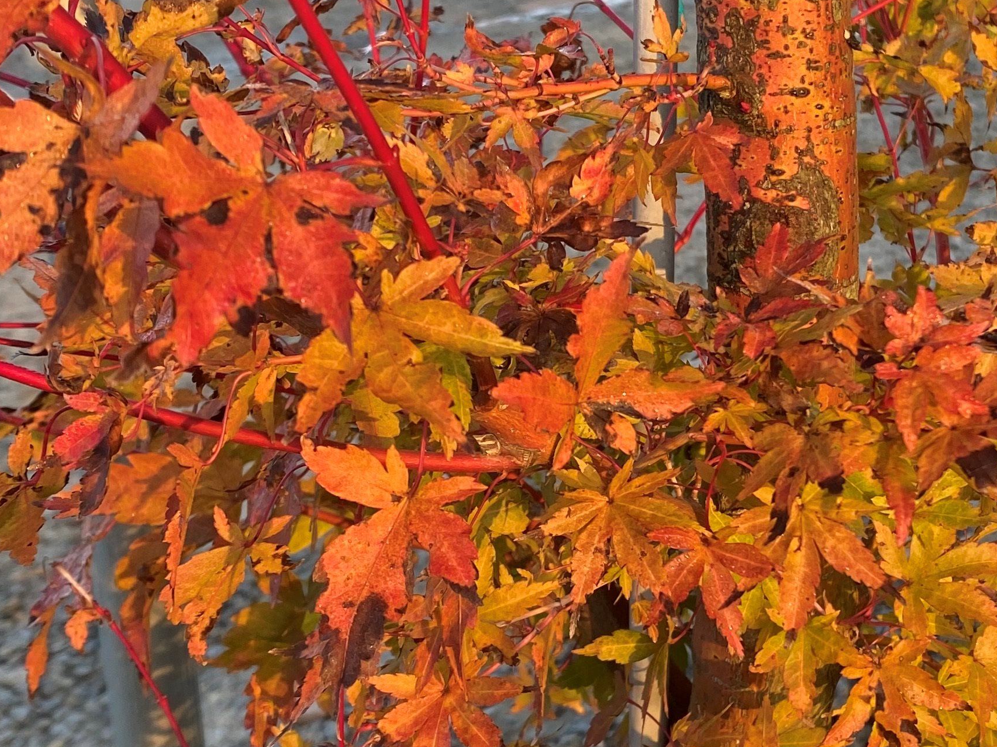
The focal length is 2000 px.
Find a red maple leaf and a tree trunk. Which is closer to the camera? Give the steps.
Red maple leaf: pixel (241, 223), depth ≈ 55.9 cm
Tree trunk: pixel (819, 199), depth ≈ 81.9 cm
Depths: 55.9 < 81.9
Answer: red maple leaf
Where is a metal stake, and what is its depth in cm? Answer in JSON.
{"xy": [642, 682], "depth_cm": 91.5}
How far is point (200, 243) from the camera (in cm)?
55.4
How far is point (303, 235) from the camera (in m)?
0.565
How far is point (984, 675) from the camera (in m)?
0.753
